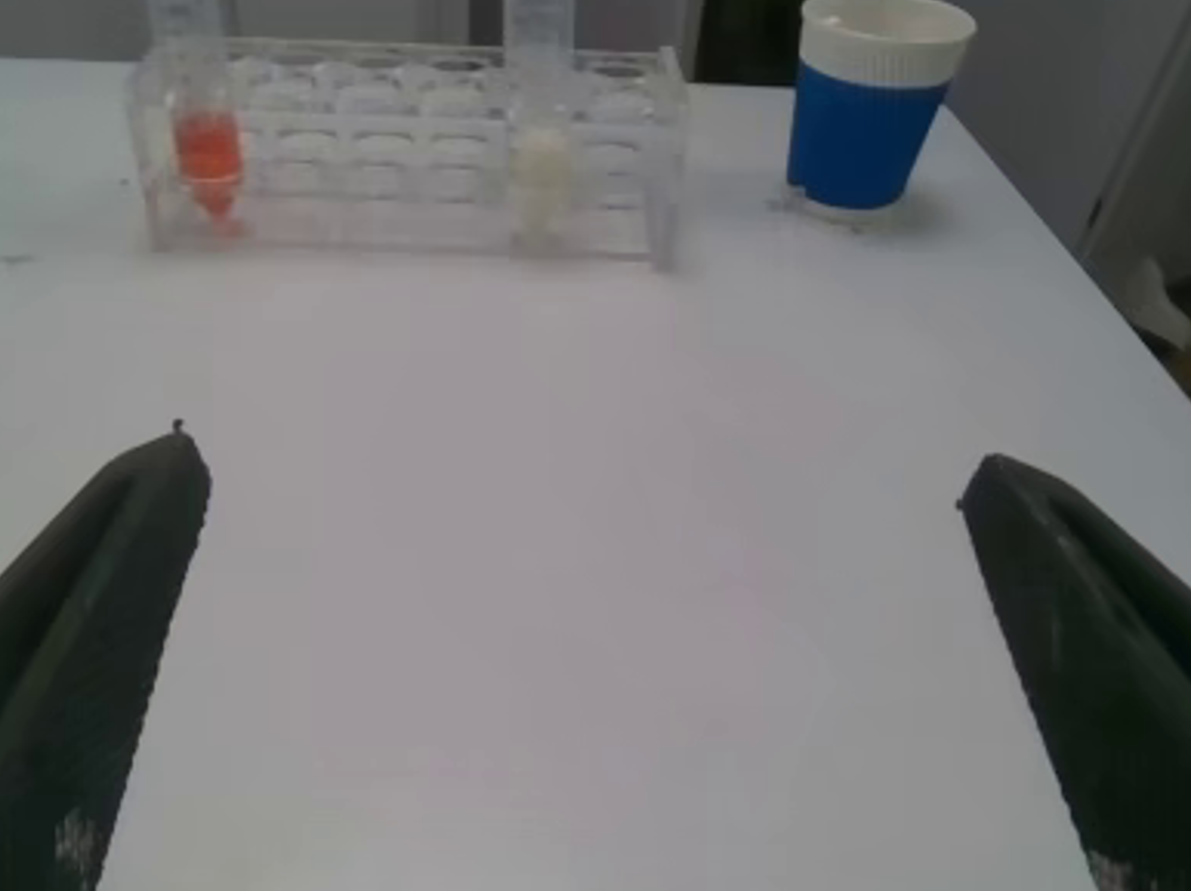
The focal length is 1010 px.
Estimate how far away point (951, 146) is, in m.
0.567
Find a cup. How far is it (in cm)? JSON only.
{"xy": [883, 44], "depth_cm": 43.1}
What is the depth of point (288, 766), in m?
0.258
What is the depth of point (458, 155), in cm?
44.7
